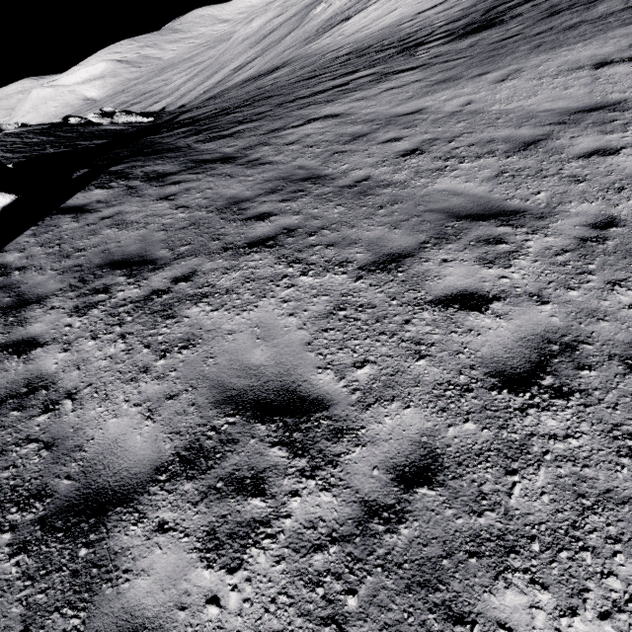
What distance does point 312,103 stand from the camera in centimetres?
1271

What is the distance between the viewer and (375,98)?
35.3ft

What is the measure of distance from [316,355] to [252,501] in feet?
4.91

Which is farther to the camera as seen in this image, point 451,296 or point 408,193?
point 408,193

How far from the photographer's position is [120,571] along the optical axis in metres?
2.41

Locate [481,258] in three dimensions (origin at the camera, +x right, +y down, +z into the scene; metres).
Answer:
(2.13, -0.74, 4.07)

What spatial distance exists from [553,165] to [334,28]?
3588 centimetres

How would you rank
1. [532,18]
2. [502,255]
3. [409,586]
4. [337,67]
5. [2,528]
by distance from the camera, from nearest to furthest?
[409,586], [2,528], [502,255], [532,18], [337,67]

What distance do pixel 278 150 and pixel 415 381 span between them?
8.62 meters

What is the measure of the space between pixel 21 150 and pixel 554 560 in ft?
78.0

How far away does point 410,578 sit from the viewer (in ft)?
6.84

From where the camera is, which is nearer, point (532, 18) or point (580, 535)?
point (580, 535)

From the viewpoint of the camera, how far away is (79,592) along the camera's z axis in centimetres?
234

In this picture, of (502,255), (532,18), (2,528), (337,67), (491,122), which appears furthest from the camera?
(337,67)

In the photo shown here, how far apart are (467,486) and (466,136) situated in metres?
7.08

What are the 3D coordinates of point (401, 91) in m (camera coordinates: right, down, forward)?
(2.84, -7.48, 10.52)

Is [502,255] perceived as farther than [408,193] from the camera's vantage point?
No

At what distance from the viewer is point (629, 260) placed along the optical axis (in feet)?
11.8

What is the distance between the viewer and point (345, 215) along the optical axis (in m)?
5.53

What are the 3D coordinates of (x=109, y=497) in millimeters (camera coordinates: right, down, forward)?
(-1834, 1606, 2801)

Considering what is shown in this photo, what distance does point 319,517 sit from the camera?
2424 millimetres

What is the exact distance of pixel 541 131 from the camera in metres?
6.09

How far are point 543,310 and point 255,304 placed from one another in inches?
131
